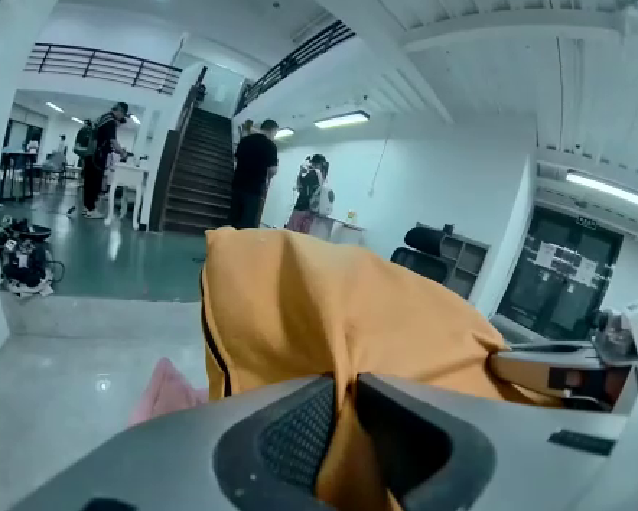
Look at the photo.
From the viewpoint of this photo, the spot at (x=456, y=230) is 81.7in away.
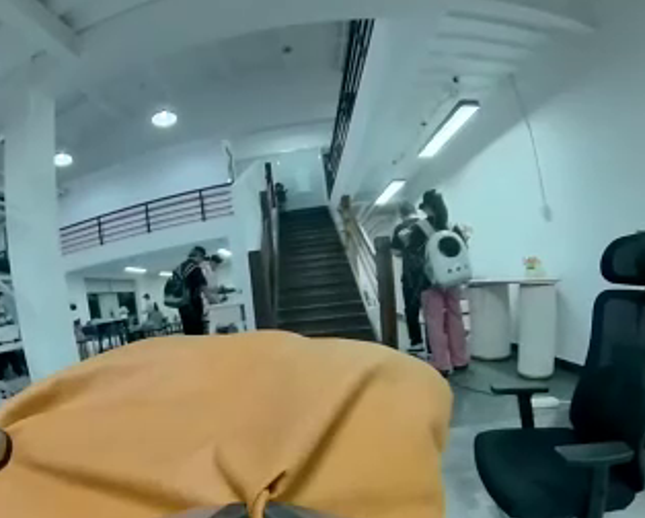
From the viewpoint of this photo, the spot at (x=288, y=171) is 320.7in away.
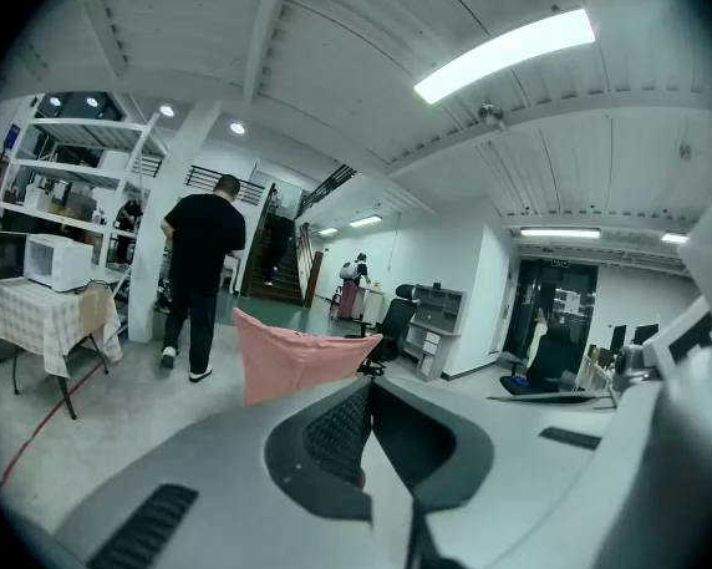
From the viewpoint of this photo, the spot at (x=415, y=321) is 109.4in away.
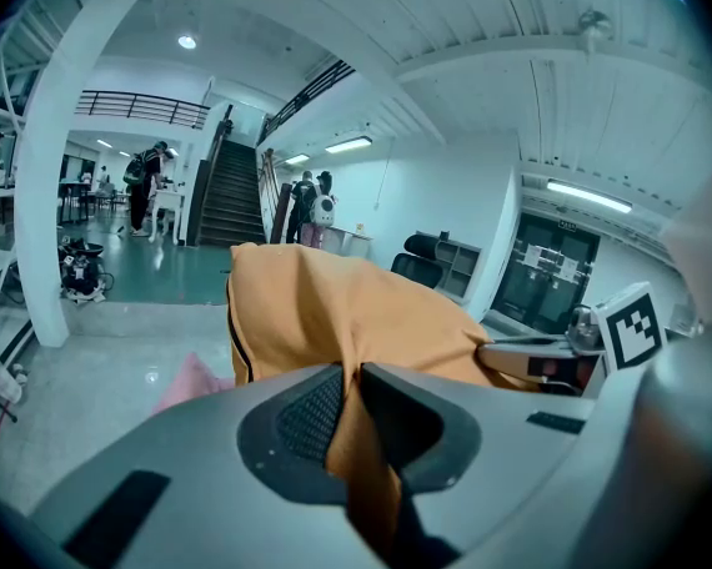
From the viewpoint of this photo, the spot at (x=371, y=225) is 121.4in away.
